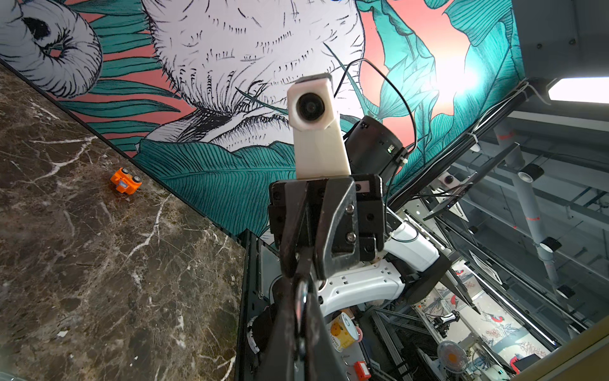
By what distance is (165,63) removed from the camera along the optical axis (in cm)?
48.8

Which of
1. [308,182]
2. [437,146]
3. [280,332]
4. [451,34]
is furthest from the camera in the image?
[437,146]

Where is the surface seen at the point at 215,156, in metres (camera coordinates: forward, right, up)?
(0.580, -0.223, 0.070)

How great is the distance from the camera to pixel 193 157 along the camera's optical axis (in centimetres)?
57.2

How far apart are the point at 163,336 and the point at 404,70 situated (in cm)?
72.9

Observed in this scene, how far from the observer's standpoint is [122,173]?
15.52 inches

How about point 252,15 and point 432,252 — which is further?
point 252,15

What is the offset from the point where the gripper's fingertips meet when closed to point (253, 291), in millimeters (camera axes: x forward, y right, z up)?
(396, -102, -181)

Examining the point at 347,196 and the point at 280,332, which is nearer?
the point at 280,332

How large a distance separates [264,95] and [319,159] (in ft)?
1.351

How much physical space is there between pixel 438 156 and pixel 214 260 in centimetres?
72.6

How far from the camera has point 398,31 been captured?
1.753ft

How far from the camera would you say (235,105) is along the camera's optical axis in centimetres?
54.3

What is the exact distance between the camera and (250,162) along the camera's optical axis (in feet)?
1.976

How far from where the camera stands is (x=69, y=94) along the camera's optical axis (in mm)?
480

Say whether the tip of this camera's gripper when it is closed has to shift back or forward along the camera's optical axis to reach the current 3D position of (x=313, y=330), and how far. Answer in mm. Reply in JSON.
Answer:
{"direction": "back", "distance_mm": 24}

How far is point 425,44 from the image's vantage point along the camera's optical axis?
21.90 inches

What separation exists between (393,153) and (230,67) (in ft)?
1.459

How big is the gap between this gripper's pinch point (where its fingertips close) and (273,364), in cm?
3.5

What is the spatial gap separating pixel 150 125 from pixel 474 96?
908 millimetres

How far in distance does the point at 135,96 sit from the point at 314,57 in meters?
0.435

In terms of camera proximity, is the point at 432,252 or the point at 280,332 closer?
the point at 280,332

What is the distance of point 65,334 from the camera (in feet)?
0.738

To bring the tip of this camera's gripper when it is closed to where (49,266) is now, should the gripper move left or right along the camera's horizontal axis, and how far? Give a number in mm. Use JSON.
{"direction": "left", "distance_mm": 292}

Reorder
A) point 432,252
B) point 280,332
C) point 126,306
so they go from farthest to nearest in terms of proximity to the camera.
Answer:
point 432,252
point 126,306
point 280,332

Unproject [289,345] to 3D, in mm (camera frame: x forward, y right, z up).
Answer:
(66, -3, -47)

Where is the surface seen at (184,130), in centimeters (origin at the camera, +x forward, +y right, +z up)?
(54.5, -29.0, 12.7)
